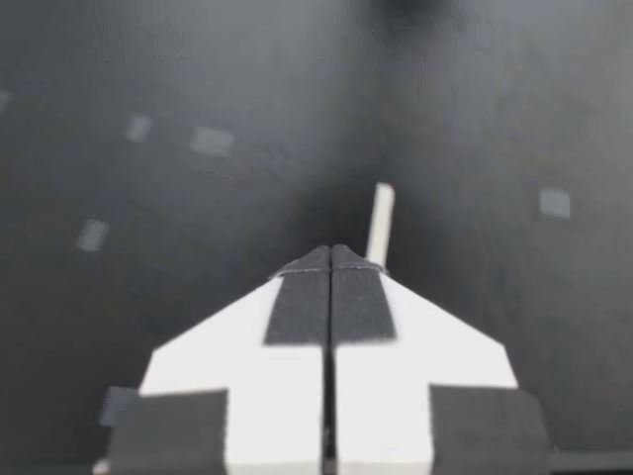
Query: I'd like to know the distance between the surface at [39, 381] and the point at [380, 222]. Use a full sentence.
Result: The estimated distance from the point at [380, 222] to the surface at [39, 381] is 194 mm.
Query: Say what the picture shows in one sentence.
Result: A gripper is held over a dark surface, with a slim, pale, stick-like object near its tips.
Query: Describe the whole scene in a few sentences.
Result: A black, white and grey gripper reaches in from the bottom of the view over a dark surface. A thin, pale, stick-like object lies just beyond its fingertips, partly hidden by them. Several small greyish patches are scattered across the surface.
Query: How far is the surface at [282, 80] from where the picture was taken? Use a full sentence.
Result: The distance from the camera to the surface at [282, 80] comes out to 416 mm.
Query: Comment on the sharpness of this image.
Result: The image is rather blurry, with little fine detail.
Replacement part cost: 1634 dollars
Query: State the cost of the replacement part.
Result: The replacement part costs 1634 dollars.
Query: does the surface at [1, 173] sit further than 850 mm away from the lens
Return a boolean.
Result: False
